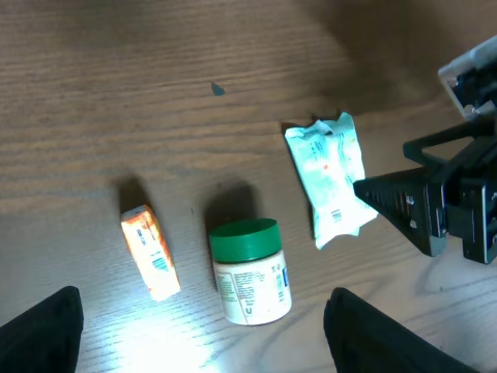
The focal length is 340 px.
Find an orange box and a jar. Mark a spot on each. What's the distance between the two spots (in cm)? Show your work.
Orange box: at (147, 244), depth: about 27.5 cm
Jar: at (245, 241), depth: about 28.9 cm
Difference in the image plane: about 8.2 cm
Depth difference = 28.9 - 27.5 = 1.4 cm
Distance = sqrt(difference in the image plane^2 + depth difference^2) = sqrt(8.2^2 + 1.4^2) = 8.3 cm
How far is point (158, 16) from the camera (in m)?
0.322
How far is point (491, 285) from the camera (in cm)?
45.8
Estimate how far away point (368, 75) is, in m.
0.389
